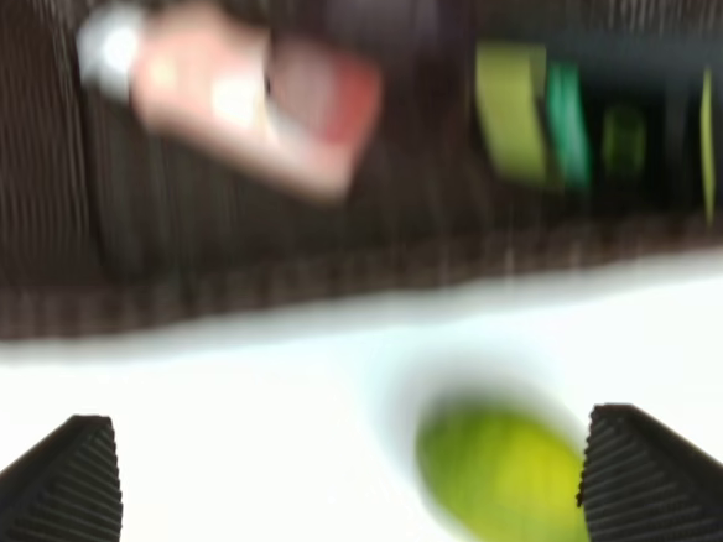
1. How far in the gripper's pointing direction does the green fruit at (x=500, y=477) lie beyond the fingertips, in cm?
9.9
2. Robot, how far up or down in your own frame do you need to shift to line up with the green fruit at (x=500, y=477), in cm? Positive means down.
9.2
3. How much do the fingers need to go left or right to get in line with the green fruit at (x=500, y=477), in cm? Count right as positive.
5.3
